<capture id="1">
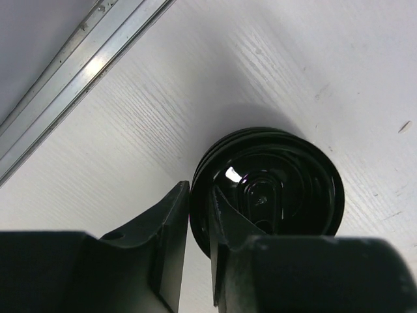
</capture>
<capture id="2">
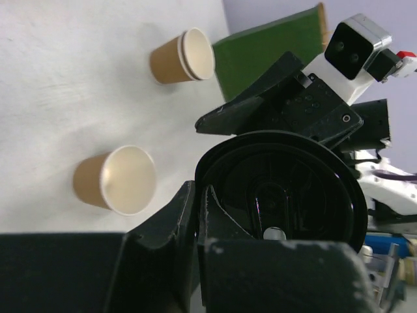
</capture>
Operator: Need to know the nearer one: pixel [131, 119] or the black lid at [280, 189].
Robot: The black lid at [280, 189]
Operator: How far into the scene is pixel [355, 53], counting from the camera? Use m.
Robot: About 0.22m
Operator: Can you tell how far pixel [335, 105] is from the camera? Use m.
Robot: About 0.23m
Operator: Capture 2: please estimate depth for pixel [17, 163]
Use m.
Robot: About 0.29m
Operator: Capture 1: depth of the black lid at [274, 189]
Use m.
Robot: About 0.15m
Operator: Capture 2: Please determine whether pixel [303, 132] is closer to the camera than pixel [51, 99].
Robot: Yes
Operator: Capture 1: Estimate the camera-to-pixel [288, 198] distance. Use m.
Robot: About 0.15m
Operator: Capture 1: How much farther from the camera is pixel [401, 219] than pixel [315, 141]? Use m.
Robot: About 0.03m
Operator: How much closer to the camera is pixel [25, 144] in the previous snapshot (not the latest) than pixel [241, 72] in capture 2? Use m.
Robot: 0.45m
